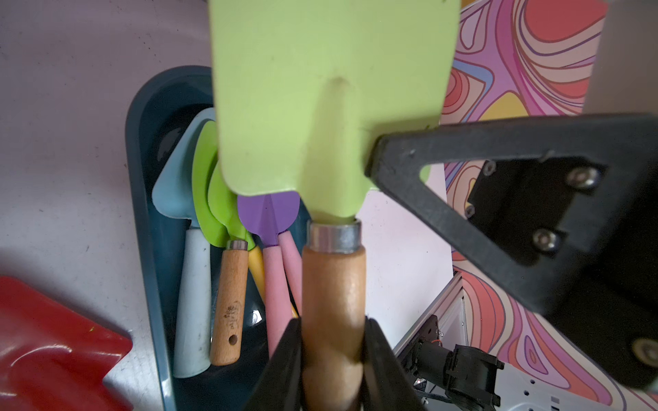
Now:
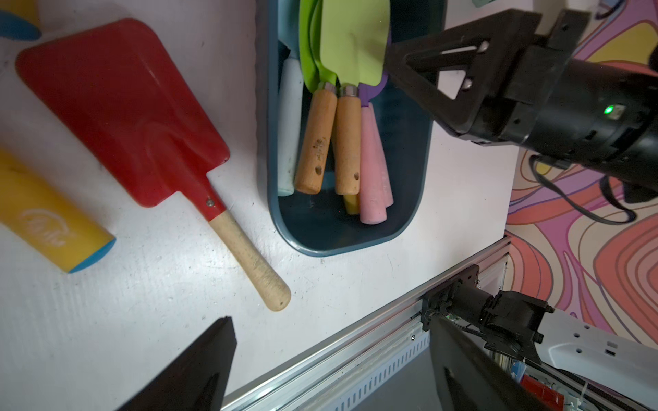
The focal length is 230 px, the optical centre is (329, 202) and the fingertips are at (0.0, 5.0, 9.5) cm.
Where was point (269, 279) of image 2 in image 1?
out of view
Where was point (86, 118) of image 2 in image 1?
out of view
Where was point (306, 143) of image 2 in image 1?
[218, 313]
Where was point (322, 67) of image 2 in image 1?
[229, 225]
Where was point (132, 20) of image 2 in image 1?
out of view
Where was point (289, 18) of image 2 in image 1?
[183, 190]
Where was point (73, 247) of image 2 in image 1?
out of view
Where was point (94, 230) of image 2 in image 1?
out of view
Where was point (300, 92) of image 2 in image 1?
[205, 259]
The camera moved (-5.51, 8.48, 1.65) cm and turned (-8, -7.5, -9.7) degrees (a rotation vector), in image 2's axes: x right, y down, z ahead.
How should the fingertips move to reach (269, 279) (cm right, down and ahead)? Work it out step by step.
Same point in image 1: out of view, so can't triangulate
Estimated depth ≈ 18.5 cm
Right of the camera ≈ -4.9 cm
Down from the camera ≈ 5.9 cm
Offset = (right, down, depth) − fingertips = (-4.9, 5.9, 18.5) − (0.0, 5.0, 9.5) = (-4.9, 0.9, 9.0) cm
Between the fingers? no
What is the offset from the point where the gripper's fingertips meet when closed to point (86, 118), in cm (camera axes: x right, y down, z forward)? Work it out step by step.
Same point in image 1: out of view, so can't triangulate
Estimated depth ≈ 13.1 cm
Right of the camera ≈ -13.9 cm
Down from the camera ≈ -4.5 cm
Offset = (right, down, depth) − fingertips = (-13.9, -4.5, 13.1) − (0.0, 5.0, 9.5) = (-13.9, -9.5, 3.6) cm
Between the fingers? no
